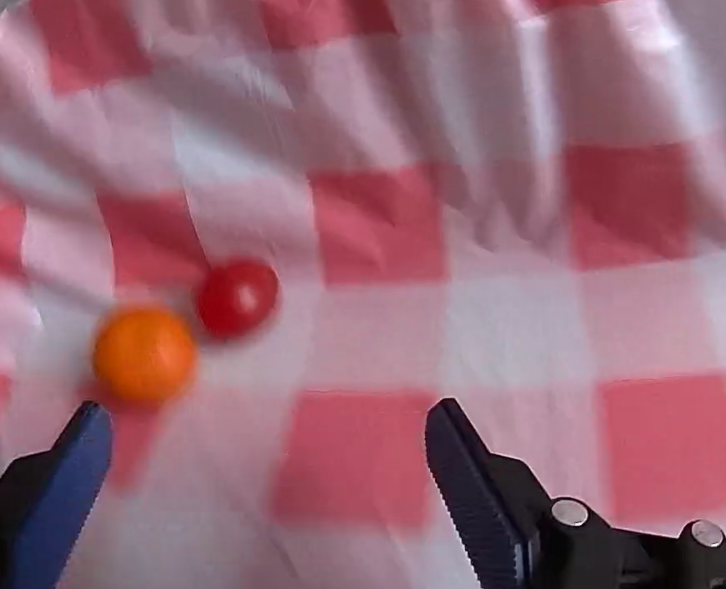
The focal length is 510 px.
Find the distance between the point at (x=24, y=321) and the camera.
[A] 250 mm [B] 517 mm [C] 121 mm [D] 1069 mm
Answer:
[A]
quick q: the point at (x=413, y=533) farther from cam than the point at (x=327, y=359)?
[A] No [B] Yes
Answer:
[A]
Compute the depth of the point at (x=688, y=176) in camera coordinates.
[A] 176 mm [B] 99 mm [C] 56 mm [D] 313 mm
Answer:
[A]
